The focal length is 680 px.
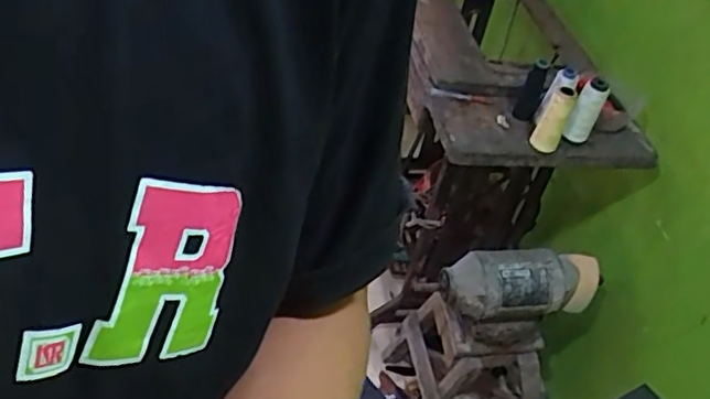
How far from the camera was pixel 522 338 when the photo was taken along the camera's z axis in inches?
51.04

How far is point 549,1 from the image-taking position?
1544 mm

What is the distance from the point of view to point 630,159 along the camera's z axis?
3.937 ft

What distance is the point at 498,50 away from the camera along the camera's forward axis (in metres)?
1.81

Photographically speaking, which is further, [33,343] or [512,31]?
[512,31]

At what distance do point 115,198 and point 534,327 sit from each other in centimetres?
121.9

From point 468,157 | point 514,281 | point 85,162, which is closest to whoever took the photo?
point 85,162

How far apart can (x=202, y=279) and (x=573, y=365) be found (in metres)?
1.45

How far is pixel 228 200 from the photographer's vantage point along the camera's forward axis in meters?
0.23

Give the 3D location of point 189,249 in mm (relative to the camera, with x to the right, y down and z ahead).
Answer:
(-55, 16, 223)

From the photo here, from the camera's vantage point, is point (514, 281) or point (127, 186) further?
point (514, 281)

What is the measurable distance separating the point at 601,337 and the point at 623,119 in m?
0.48

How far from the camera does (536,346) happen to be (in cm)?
131.8

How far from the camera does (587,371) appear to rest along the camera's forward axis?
1.48 metres

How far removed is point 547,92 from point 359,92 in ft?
3.18

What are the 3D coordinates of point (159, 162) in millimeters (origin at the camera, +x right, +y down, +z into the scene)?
(-59, -11, 204)

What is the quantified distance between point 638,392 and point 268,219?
717 mm

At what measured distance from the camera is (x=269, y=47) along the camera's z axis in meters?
0.22

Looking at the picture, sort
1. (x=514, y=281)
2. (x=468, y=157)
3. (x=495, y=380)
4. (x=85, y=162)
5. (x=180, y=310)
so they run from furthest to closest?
(x=495, y=380) > (x=514, y=281) > (x=468, y=157) > (x=180, y=310) > (x=85, y=162)

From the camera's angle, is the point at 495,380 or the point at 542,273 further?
the point at 495,380

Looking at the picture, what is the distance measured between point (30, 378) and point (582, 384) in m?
1.47

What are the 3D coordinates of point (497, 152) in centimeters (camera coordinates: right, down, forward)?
(24.3, -8.0, 115.3)

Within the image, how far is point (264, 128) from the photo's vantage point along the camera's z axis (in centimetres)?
22.8
